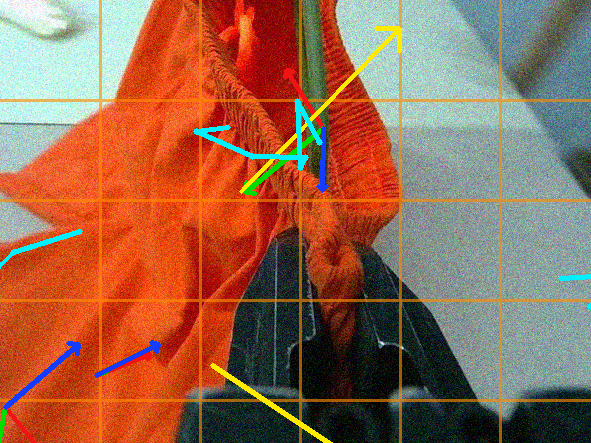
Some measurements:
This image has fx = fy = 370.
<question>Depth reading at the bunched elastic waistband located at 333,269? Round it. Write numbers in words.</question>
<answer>Six centimetres</answer>
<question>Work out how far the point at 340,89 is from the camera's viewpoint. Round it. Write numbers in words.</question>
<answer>Fifteen centimetres</answer>
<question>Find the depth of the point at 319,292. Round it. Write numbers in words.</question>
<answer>Six centimetres</answer>
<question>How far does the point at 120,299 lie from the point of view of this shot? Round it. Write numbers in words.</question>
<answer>Twenty-two centimetres</answer>
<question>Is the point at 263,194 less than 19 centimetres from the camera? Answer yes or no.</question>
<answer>Yes</answer>
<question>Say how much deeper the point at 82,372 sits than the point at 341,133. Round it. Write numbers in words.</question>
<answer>Six centimetres</answer>
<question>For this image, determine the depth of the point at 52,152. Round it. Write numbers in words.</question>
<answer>Thirty-two centimetres</answer>
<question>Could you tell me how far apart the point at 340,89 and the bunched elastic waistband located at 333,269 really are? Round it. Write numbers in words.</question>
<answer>Ten centimetres</answer>
